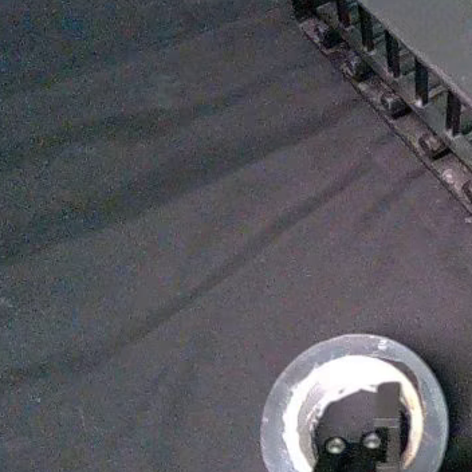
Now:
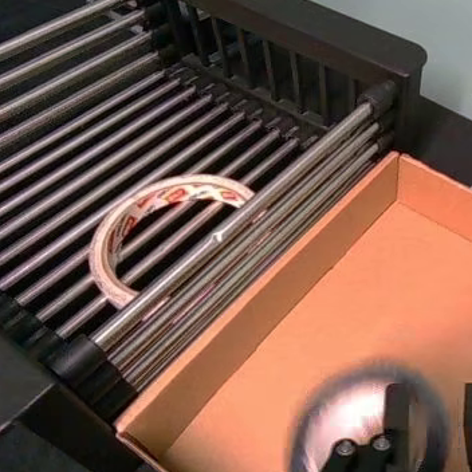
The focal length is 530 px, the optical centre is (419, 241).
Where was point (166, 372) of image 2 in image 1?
out of view
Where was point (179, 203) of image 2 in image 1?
out of view
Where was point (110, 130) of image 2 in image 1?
out of view
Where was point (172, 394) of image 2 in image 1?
out of view
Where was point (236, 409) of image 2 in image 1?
out of view
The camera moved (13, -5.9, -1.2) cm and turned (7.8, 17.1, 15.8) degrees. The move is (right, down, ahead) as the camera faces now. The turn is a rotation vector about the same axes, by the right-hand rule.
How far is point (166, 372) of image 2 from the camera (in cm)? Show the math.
Match in image 1: out of view, so can't triangulate
Estimated depth ≈ 21.6 cm
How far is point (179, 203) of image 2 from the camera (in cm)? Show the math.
Match in image 1: out of view, so can't triangulate
Estimated depth ≈ 31.4 cm
